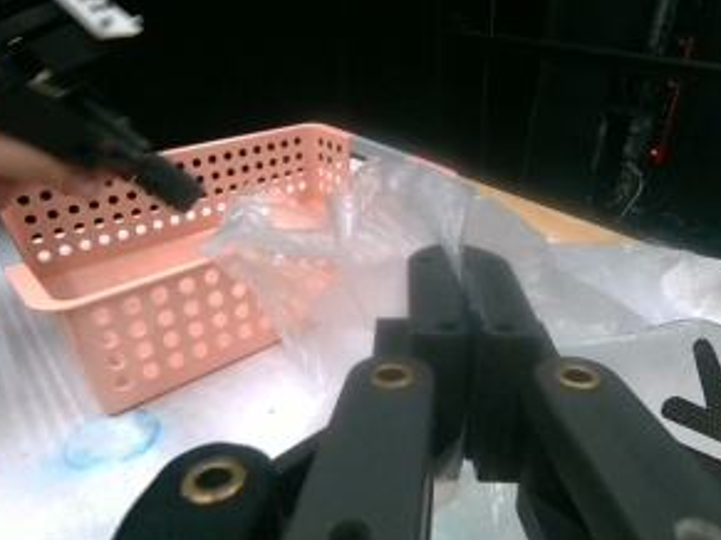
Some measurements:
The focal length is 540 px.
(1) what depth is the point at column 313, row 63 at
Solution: Around 138.3 cm
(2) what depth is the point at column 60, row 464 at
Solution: Around 29.2 cm
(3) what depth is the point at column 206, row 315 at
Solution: Around 32.4 cm
